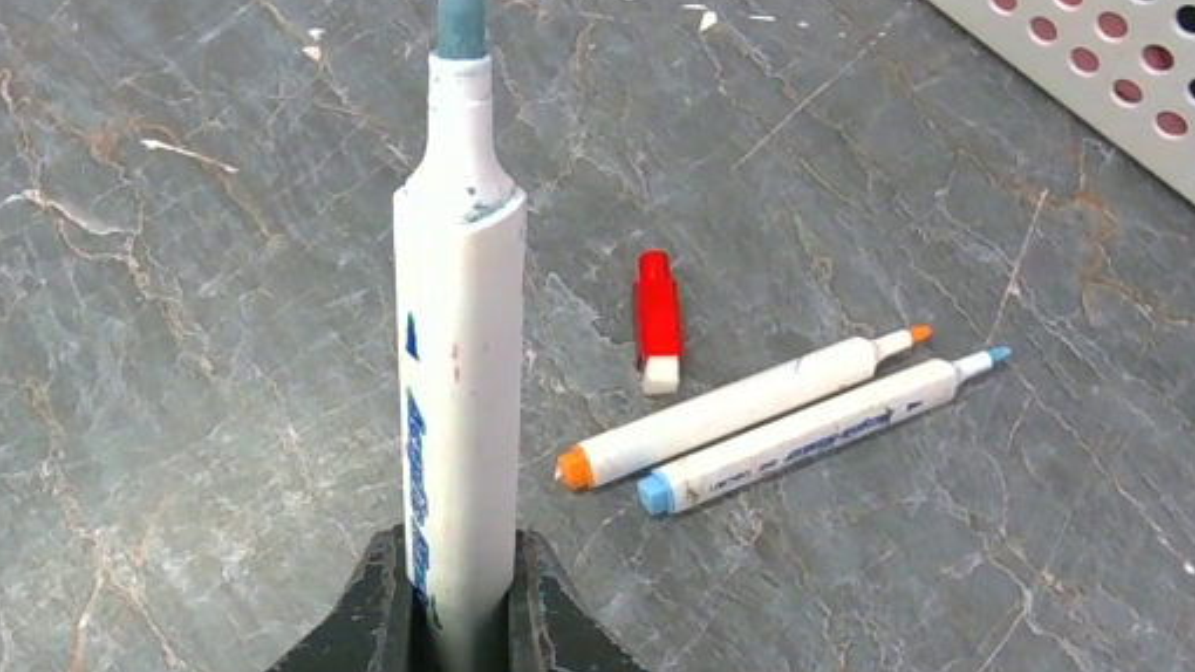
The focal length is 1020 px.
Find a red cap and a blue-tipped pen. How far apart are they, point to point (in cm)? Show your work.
Red cap: pixel (654, 319), depth ≈ 28.2 cm
Blue-tipped pen: pixel (814, 434), depth ≈ 27.3 cm
Gap across the image ≈ 5.2 cm
Depth gap = 28.2 − 27.3 = 0.9 cm
Straight-line distance = √(gap across the image² + depth gap²) = √(5.2² + 0.9²) = 5.3 cm
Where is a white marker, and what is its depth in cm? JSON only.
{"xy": [462, 345], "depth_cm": 9.7}
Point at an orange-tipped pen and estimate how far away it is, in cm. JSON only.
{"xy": [741, 408], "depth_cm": 27.7}
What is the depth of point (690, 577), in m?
0.274
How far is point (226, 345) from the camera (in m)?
0.300
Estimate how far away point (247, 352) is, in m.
0.299
